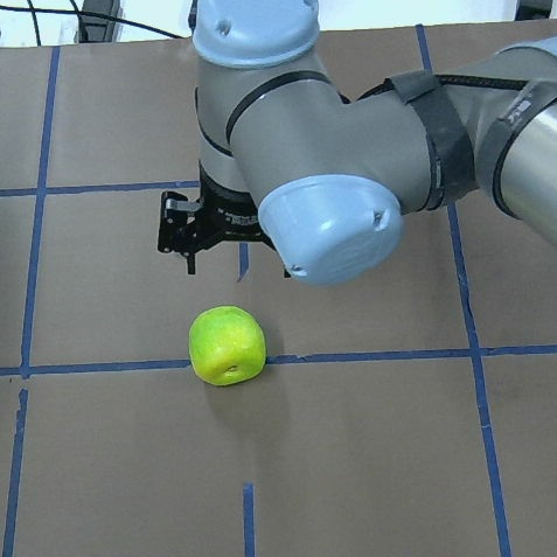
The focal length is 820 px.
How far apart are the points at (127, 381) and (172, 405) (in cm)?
5.7
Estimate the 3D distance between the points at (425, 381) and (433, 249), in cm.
16.7
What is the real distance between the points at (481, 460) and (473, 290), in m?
0.198
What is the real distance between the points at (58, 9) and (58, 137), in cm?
30.9
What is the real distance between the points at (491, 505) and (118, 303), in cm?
45.1
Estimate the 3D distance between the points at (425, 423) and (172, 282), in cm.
32.3
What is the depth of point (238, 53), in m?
0.485
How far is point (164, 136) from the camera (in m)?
1.022
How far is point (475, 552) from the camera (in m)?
0.787
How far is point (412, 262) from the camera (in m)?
0.924
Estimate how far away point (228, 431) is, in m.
0.851
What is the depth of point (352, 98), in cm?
103.0
